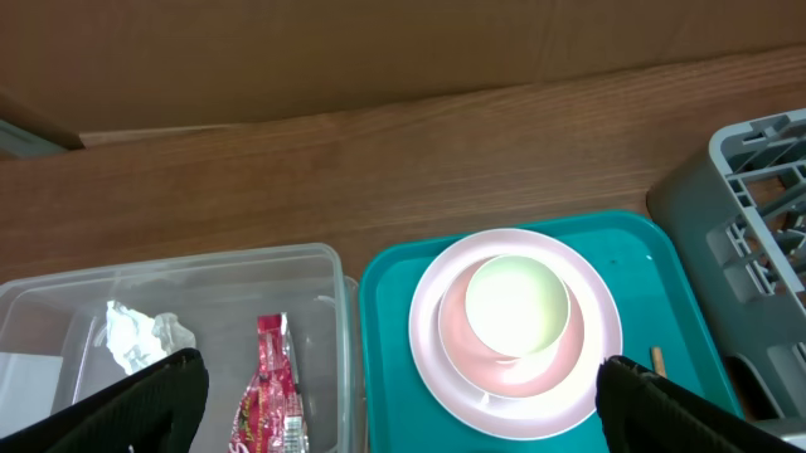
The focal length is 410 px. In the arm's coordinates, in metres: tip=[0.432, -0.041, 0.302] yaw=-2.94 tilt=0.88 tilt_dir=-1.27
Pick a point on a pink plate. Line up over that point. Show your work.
Pink plate: pixel (519, 419)
Going straight down, the gripper lands at: (439, 398)
Gap right in the picture: about 0.067 m
Gap up in the picture: about -0.016 m
Picture right, in the arm's axes = (cos(yaw), sin(yaw)) = (cos(-2.94), sin(-2.94)) = (-0.980, -0.200)
Picture up, in the arm's axes = (-sin(yaw), cos(yaw)) = (0.200, -0.980)
Move = gap right * picture right + gap up * picture up = 0.067 * (-0.980, -0.200) + (-0.016) * (0.200, -0.980) = (-0.069, 0.002) m
New position = tip + move = (0.432, -0.041) + (-0.069, 0.002) = (0.363, -0.039) m
Length of the move = sqrt((-0.069)^2 + 0.002^2) = 0.069 m
Already lined up (within 0.02 m)? 0.069 >= 0.02, so no
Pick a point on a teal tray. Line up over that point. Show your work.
Teal tray: pixel (620, 240)
Going straight down, the gripper lands at: (439, 398)
Gap right in the picture: about 0.182 m
Gap up in the picture: about 0.145 m
Picture right, in the arm's axes = (cos(yaw), sin(yaw)) = (cos(-2.94), sin(-2.94)) = (-0.980, -0.200)
Picture up, in the arm's axes = (-sin(yaw), cos(yaw)) = (0.200, -0.980)
Move = gap right * picture right + gap up * picture up = 0.182 * (-0.980, -0.200) + 0.145 * (0.200, -0.980) = (-0.149, -0.178) m
New position = tip + move = (0.432, -0.041) + (-0.149, -0.178) = (0.283, -0.219) m
Length of the move = sqrt((-0.149)^2 + (-0.178)^2) = 0.232 m
Already lined up (within 0.02 m)? 0.232 >= 0.02, so no
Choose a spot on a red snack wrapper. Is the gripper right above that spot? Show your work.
Red snack wrapper: pixel (270, 428)
Going straight down, the gripper lands at: (439, 398)
Gap right in the picture: about -0.149 m
Gap up in the picture: about -0.025 m
Picture right, in the arm's axes = (cos(yaw), sin(yaw)) = (cos(-2.94), sin(-2.94)) = (-0.980, -0.200)
Picture up, in the arm's axes = (-sin(yaw), cos(yaw)) = (0.200, -0.980)
Move = gap right * picture right + gap up * picture up = -0.149 * (-0.980, -0.200) + (-0.025) * (0.200, -0.980) = (0.141, 0.054) m
New position = tip + move = (0.432, -0.041) + (0.141, 0.054) = (0.573, 0.013) m
Length of the move = sqrt(0.141^2 + 0.054^2) = 0.151 m
Lined up (within 0.02 m)? 0.151 >= 0.02, so no
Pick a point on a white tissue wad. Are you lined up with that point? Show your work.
White tissue wad: pixel (144, 339)
Going straight down, the gripper lands at: (439, 398)
Gap right in the picture: about -0.259 m
Gap up in the picture: about 0.046 m
Picture right, in the arm's axes = (cos(yaw), sin(yaw)) = (cos(-2.94), sin(-2.94)) = (-0.980, -0.200)
Picture up, in the arm's axes = (-sin(yaw), cos(yaw)) = (0.200, -0.980)
Move = gap right * picture right + gap up * picture up = -0.259 * (-0.980, -0.200) + 0.046 * (0.200, -0.980) = (0.263, 0.007) m
New position = tip + move = (0.432, -0.041) + (0.263, 0.007) = (0.695, -0.034) m
Length of the move = sqrt(0.263^2 + 0.007^2) = 0.263 m
Lined up (within 0.02 m)? 0.263 >= 0.02, so no
